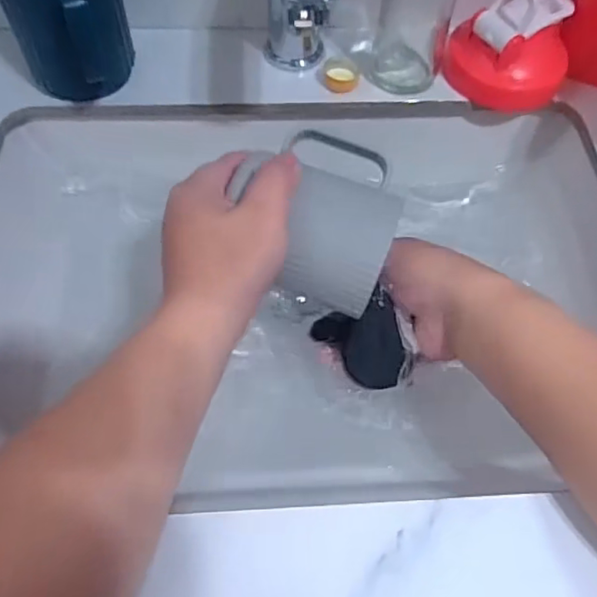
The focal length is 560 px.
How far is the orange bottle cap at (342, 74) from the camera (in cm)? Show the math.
Edge pixels: (321, 76), (359, 76)
Physical span ≈ 3.0 cm
Span in the image = 359 - 321 = 38 px
Distance = focal length × physical span / span in the image = 560 × 3.0 / 38 = 44.2 cm
